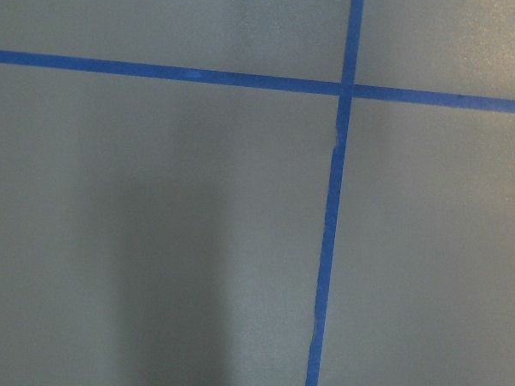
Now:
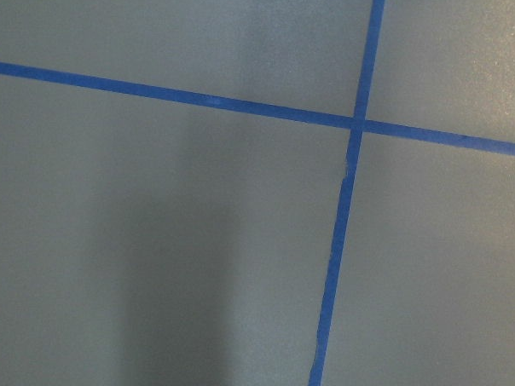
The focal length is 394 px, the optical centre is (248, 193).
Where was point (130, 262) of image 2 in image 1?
[119, 247]
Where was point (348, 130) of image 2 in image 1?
[336, 97]
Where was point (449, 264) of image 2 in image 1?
[448, 231]
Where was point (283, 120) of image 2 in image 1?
[268, 90]
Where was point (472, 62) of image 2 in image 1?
[466, 15]
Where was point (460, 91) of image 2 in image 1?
[454, 48]
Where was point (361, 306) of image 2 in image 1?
[358, 278]
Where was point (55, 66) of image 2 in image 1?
[24, 47]
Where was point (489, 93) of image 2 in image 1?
[485, 48]
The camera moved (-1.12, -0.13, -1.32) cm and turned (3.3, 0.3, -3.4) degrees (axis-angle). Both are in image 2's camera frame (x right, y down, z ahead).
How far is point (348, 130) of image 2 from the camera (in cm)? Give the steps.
In image 1: (336, 97)
Lens distortion: small
With the camera's turn undone = (336, 97) rotated by (-3.3, -0.3, 3.4) degrees = (338, 126)
Disparity in x = 338 − 348 = -10 px
Pixels from centre = 338 − 248 = 90 px
Depth = (focal length × move right − pixels from centre × move ahead) ÷ disparity = (394 × (-1.12) − 90 × (-1.32)) ÷ (-10) = (-441.28 − (-118.8)) ÷ (-10) = -322.48 ÷ (-10) = 32.2 cm
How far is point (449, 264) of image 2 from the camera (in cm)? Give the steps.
In image 1: (448, 231)
Lens distortion: small
With the camera's turn undone = (448, 231) rotated by (-3.3, -0.3, 3.4) degrees = (444, 266)
Disparity in x = 444 − 449 = -5 px, too small to triangulate
Depth ≈ 32.9 cm
